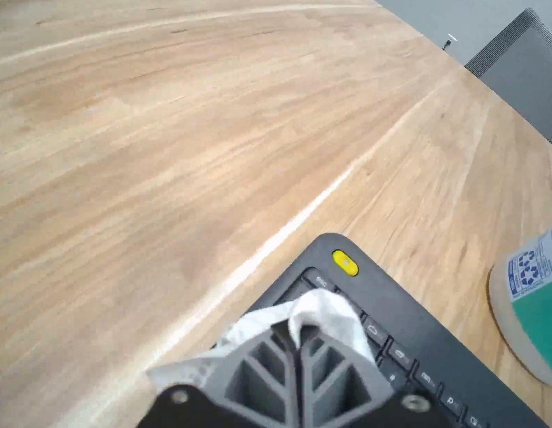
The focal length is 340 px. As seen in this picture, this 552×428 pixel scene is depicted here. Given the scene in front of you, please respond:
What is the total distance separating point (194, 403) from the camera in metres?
0.065

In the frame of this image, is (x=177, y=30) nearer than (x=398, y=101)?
Yes

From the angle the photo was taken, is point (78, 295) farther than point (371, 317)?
No

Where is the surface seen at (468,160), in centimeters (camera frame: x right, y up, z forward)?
(21.3, 6.2, 35.5)

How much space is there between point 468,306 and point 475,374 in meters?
0.069

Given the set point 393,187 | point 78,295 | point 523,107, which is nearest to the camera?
point 78,295

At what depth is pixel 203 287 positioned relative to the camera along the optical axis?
15.0cm

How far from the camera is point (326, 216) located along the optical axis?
0.685ft

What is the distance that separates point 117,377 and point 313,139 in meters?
0.200

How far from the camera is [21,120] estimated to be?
0.165 metres

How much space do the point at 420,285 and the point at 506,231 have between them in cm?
16.1

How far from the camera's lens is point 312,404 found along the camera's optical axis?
0.223 ft

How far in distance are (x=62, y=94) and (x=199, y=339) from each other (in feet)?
0.520

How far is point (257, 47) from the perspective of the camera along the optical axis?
308mm

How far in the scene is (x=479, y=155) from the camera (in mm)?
379

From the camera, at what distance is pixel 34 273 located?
0.125 meters

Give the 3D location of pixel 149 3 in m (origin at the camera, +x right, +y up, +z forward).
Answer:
(-0.112, 0.186, 0.286)

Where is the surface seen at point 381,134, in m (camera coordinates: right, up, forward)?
(0.096, 0.074, 0.304)

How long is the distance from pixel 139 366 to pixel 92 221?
0.224 feet

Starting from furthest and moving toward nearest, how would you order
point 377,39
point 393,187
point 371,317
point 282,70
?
point 377,39 → point 282,70 → point 393,187 → point 371,317

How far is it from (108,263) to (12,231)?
42mm

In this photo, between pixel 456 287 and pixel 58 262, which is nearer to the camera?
pixel 58 262

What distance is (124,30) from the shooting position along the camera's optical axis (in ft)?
0.808
